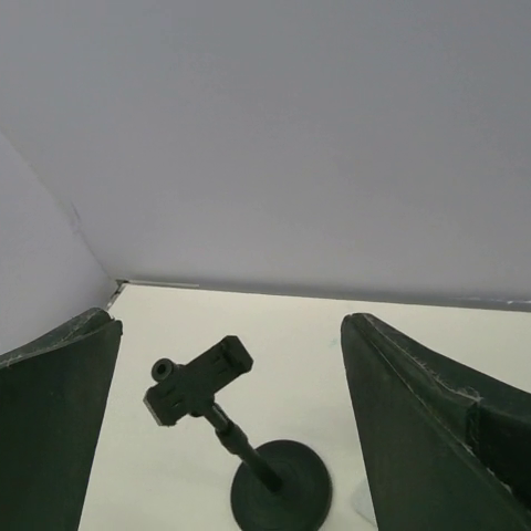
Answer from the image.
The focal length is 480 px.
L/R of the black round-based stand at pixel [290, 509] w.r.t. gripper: Right
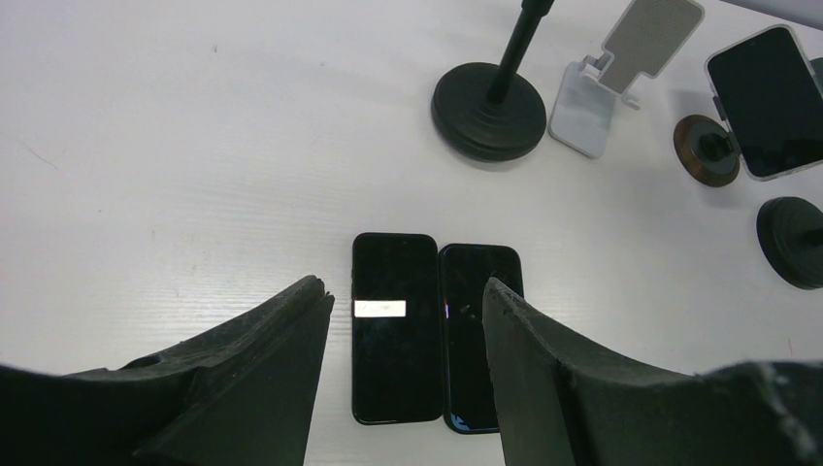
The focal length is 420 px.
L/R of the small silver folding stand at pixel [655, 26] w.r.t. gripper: Right
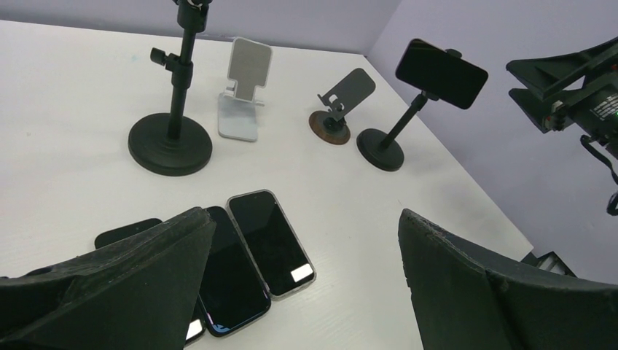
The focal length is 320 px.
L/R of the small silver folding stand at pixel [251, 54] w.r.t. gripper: Left
